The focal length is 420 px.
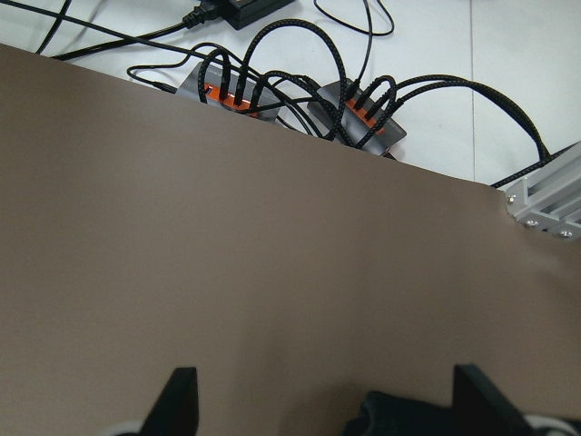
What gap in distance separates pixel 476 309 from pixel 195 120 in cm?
26.2

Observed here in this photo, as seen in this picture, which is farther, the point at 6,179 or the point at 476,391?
the point at 6,179

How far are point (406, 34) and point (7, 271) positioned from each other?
1.741ft

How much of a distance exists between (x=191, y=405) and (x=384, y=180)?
0.259m

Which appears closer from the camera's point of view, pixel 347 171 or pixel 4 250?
pixel 4 250

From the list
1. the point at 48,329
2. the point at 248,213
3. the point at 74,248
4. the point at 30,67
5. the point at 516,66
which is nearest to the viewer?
the point at 48,329

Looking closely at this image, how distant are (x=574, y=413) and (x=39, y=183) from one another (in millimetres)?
409

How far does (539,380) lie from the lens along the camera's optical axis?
0.304m

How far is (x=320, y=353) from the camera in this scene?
10.97 inches

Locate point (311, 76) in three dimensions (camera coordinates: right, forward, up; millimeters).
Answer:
(24, 487, 166)

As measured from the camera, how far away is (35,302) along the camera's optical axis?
0.256 m

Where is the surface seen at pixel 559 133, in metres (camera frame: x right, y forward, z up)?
(0.349, 0.546, 0.112)

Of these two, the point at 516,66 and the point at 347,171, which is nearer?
the point at 347,171

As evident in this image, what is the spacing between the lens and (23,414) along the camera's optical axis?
0.227 m

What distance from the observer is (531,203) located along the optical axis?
0.352 metres

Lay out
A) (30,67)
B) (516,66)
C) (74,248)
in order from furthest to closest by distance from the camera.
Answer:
(516,66), (30,67), (74,248)

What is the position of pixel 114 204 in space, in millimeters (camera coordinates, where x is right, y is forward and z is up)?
(-123, 296, 11)

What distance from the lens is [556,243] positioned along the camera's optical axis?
368 mm

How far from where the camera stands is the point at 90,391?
0.785 ft

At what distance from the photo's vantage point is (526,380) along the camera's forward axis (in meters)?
0.302

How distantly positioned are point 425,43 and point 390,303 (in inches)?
16.27

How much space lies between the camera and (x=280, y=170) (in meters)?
0.333

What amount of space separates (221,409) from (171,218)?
0.131m
